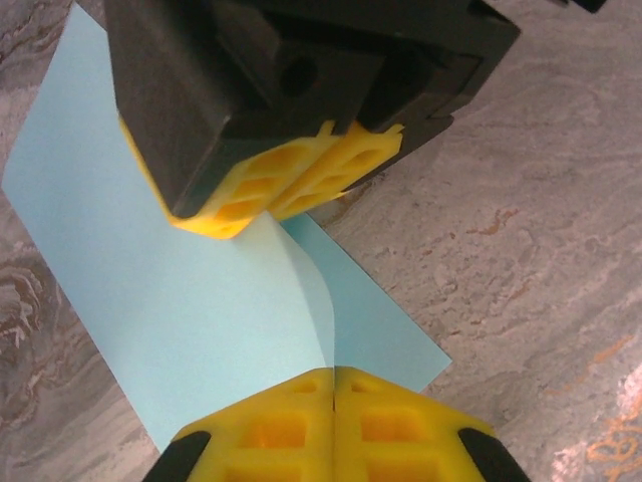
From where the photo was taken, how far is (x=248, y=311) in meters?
0.132

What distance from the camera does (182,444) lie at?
0.060 m

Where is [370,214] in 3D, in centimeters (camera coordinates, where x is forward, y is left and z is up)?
(13.6, -1.5, 0.9)

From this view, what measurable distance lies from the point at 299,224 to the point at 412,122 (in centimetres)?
7.1

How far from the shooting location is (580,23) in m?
0.120

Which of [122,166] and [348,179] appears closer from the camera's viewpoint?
[348,179]

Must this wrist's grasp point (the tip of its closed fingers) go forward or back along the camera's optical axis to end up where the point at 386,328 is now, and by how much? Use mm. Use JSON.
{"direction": "forward", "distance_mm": 38}

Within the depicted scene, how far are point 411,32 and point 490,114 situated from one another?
8.2cm

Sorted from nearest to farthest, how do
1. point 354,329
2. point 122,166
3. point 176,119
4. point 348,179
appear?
point 176,119
point 348,179
point 354,329
point 122,166

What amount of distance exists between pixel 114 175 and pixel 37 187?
49 millimetres

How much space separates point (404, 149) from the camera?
96mm

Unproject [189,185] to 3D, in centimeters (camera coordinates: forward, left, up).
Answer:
(7.1, 2.5, 1.0)

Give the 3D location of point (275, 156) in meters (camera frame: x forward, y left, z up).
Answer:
(0.070, 0.009, 0.015)

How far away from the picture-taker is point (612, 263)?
112 millimetres

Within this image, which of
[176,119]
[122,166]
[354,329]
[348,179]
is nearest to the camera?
[176,119]

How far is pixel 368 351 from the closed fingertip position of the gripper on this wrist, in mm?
41

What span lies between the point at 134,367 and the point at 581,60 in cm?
19.2

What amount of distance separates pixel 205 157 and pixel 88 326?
0.474ft

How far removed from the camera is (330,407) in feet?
0.231

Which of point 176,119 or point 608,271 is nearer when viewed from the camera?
point 176,119

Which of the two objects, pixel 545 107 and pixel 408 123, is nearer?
pixel 408 123

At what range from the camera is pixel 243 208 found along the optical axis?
9.3cm

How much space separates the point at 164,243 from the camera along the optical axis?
153 millimetres

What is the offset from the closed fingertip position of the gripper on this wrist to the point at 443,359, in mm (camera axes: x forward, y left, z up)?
(31, -36, -2)

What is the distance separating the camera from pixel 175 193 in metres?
0.076

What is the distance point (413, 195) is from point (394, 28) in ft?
0.269

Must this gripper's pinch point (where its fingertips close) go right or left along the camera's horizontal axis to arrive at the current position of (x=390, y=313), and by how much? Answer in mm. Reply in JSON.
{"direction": "right", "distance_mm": 20}
